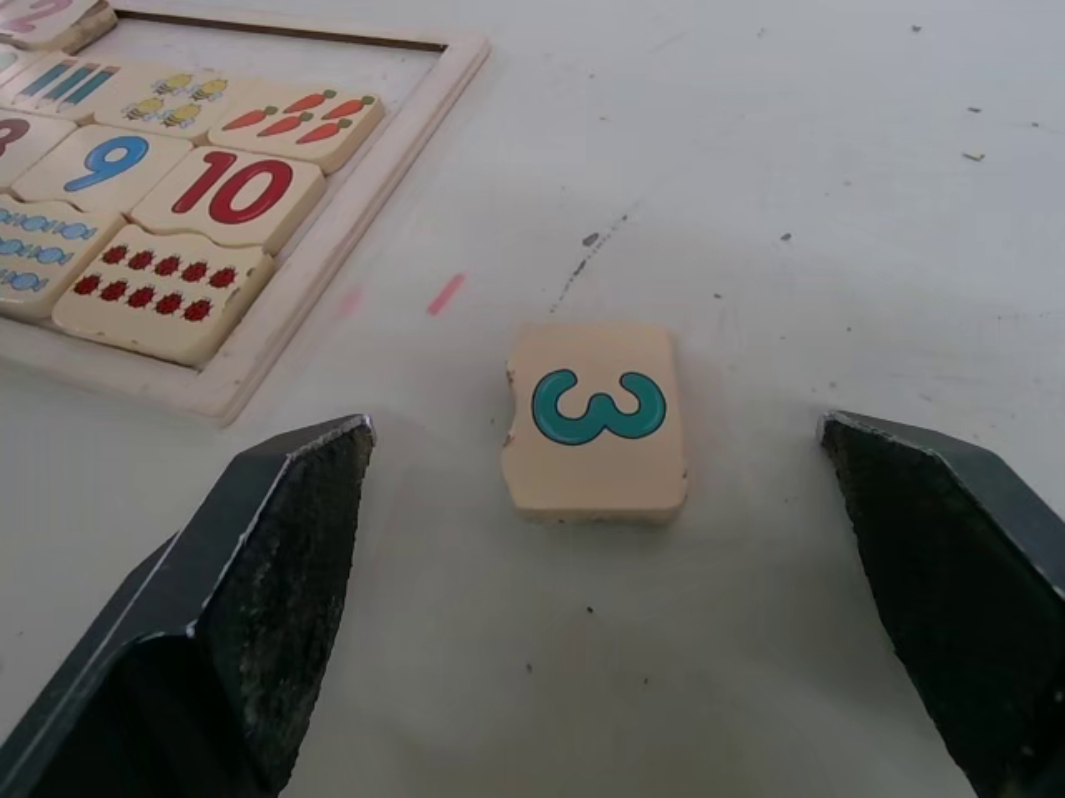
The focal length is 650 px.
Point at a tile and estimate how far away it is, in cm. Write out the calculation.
Position in the image: (593, 449)
Opposite edges: (513, 422), (679, 422)
Apparent size = 679 - 513 = 166 px
True size: about 2.6 cm
Distance from the camera = focal length * true size / apparent size = 650 * 2.6 / 166 = 10.2 cm
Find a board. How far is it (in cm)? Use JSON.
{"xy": [212, 389], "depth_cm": 11.5}
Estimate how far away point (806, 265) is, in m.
0.120
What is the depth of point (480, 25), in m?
0.178
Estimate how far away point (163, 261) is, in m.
0.130
